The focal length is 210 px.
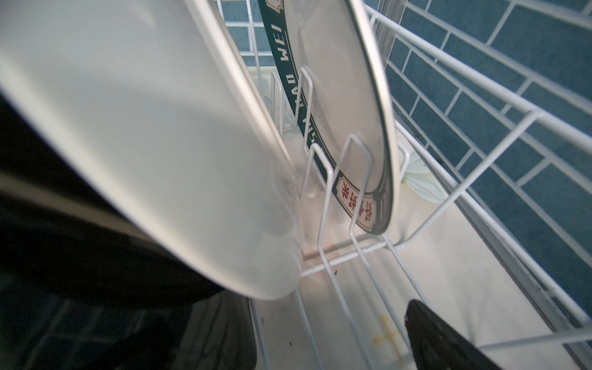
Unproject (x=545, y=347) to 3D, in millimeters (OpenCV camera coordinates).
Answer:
(165, 97, 139)

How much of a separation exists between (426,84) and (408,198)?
21.8cm

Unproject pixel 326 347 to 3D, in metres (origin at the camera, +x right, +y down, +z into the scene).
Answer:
(0.016, 0.091, 0.131)

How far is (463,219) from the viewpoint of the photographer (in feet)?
0.66

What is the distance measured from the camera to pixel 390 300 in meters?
0.15

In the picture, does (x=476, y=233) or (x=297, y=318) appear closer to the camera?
(x=297, y=318)

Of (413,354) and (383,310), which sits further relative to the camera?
(383,310)

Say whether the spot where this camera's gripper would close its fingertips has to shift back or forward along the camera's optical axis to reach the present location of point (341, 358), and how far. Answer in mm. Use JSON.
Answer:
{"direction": "forward", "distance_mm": 34}

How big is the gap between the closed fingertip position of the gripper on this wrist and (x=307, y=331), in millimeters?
51

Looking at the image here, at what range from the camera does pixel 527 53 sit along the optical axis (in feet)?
0.67

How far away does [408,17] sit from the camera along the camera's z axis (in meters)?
0.35

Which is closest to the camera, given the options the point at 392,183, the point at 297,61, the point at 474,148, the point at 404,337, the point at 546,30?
the point at 392,183

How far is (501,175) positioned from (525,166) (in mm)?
25

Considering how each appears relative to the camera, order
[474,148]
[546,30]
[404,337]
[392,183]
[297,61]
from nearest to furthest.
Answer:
[392,183], [404,337], [297,61], [546,30], [474,148]

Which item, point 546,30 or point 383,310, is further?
point 546,30

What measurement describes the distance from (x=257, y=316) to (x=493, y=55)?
0.34 metres

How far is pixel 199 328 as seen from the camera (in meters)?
0.09

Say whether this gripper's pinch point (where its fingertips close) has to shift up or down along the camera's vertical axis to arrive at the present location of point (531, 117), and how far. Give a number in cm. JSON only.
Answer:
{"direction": "up", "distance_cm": 8.6}

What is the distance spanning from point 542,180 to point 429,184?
10.0 centimetres

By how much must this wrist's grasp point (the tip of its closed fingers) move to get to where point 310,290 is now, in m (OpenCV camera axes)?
(0.008, 0.015, 0.057)

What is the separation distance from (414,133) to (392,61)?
0.469 feet

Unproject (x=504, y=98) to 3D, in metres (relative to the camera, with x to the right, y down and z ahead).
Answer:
(0.110, -0.048, 0.112)

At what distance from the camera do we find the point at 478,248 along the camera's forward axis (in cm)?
18.3

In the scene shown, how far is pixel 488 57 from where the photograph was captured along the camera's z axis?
23.8cm

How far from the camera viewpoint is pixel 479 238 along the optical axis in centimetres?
18.9

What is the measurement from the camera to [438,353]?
6.6cm

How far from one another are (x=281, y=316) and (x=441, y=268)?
132 millimetres
